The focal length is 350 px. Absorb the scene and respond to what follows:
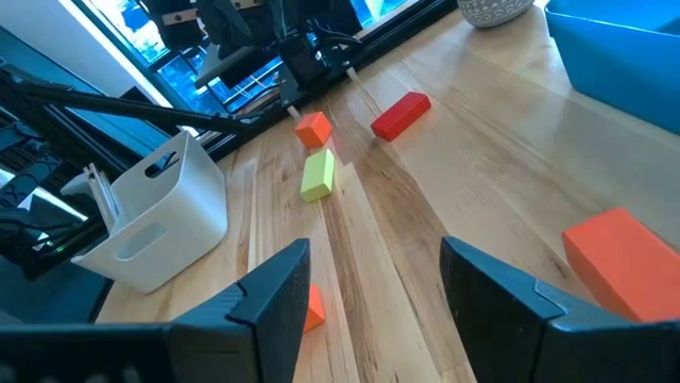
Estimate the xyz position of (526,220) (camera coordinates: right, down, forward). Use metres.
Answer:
(0.112, 0.017, 0.212)

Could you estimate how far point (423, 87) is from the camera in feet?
1.288

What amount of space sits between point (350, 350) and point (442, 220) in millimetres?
107

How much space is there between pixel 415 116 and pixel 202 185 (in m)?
0.247

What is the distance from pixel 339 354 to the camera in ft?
0.699

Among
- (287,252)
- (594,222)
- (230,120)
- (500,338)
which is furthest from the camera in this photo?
(230,120)

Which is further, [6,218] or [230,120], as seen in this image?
[6,218]

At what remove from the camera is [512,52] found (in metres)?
0.348

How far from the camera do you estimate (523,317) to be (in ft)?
0.213

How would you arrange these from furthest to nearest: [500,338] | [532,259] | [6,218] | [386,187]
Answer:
[6,218], [386,187], [532,259], [500,338]

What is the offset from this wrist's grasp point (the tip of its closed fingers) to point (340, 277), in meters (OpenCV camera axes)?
(-0.014, 0.044, 0.148)

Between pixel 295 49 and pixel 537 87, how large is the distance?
1.112 feet

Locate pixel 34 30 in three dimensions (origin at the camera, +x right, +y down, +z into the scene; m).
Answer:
(-2.199, -1.144, 2.423)

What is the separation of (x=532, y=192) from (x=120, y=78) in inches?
131.93

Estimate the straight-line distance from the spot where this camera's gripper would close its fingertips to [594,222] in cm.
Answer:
11.8

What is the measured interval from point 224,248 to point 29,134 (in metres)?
0.409

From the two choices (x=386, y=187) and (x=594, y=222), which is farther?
(x=386, y=187)

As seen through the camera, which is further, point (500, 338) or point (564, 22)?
point (564, 22)

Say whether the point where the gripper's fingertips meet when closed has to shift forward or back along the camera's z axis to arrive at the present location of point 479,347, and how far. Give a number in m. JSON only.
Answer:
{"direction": "back", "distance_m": 0.027}

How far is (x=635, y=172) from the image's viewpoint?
0.650 ft

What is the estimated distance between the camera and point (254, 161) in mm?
492

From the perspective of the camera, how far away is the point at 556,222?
0.202 m

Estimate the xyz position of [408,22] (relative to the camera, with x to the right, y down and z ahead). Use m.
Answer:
(0.094, -0.252, 0.512)

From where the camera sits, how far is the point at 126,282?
0.363m

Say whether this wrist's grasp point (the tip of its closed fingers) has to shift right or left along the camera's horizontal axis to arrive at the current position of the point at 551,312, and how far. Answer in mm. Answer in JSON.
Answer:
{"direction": "right", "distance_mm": 26}

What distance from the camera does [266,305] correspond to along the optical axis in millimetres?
64

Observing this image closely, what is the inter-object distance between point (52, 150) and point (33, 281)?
270 mm
